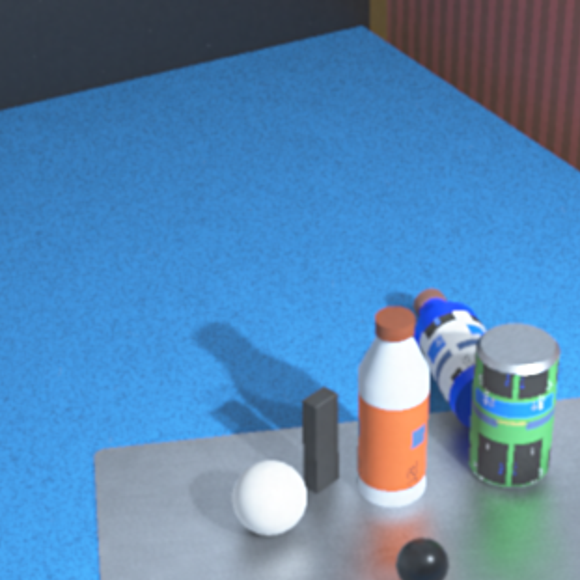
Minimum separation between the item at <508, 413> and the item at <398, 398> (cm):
4.0
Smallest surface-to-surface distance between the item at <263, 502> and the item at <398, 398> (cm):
5.2
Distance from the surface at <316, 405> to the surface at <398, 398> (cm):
6.8
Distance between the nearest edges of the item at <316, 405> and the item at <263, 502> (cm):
2.2
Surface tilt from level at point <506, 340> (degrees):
0
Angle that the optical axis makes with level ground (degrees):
33
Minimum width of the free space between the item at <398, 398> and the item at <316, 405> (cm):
1.5
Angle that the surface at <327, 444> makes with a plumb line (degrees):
0
